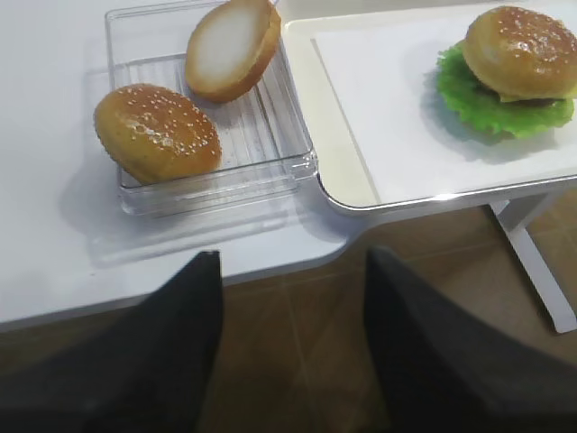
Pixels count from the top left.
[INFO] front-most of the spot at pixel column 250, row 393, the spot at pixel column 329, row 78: The spot at pixel column 329, row 78.
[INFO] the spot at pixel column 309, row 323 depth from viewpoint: 110 centimeters.
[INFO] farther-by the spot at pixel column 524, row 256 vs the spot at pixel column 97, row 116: 88 centimeters.
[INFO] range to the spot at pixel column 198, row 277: 10 centimeters.
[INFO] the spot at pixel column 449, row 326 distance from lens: 8 centimeters.
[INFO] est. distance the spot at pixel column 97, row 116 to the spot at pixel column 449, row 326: 28 centimeters.
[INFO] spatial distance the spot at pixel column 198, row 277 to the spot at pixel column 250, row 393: 102 centimeters.
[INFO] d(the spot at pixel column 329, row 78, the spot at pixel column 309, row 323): 81 centimeters.
